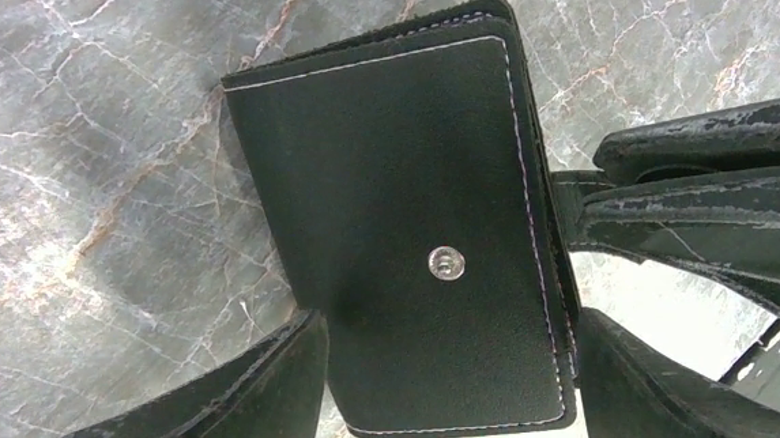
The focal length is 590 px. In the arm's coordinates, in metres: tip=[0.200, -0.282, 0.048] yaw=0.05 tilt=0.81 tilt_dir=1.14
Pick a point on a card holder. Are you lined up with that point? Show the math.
Card holder: at (402, 193)
Spot straight below the gripper: (449, 322)
Gap right in the picture ≈ -0.013 m
Gap up in the picture ≈ 0.034 m
Picture right, in the arm's axes = (cos(yaw), sin(yaw)) = (cos(0.05), sin(0.05)) = (0.999, 0.050)
Picture up, in the arm's axes = (-sin(yaw), cos(yaw)) = (-0.050, 0.999)
Move = gap right × picture right + gap up × picture up = -0.013 × (0.999, 0.050) + 0.034 × (-0.050, 0.999) = (-0.015, 0.033) m
New position = tip + move = (0.200, -0.282) + (-0.015, 0.033) = (0.185, -0.249) m
Length of the move = √((-0.015)² + 0.033²) = 0.036 m
Lined up (within 0.02 m)? 0.036 ≥ 0.02, so no
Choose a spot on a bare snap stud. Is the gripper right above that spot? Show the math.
Bare snap stud: at (447, 263)
Spot straight below the gripper: (449, 322)
Gap right in the picture ≈ -0.004 m
Gap up in the picture ≈ 0.017 m
Picture right, in the arm's axes = (cos(yaw), sin(yaw)) = (cos(0.05), sin(0.05)) = (0.999, 0.050)
Picture up, in the arm's axes = (-sin(yaw), cos(yaw)) = (-0.050, 0.999)
Move = gap right × picture right + gap up × picture up = -0.004 × (0.999, 0.050) + 0.017 × (-0.050, 0.999) = (-0.005, 0.017) m
New position = tip + move = (0.200, -0.282) + (-0.005, 0.017) = (0.195, -0.265) m
Length of the move = √((-0.005)² + 0.017²) = 0.018 m
Lined up (within 0.02 m)? 0.018 < 0.02, so yes
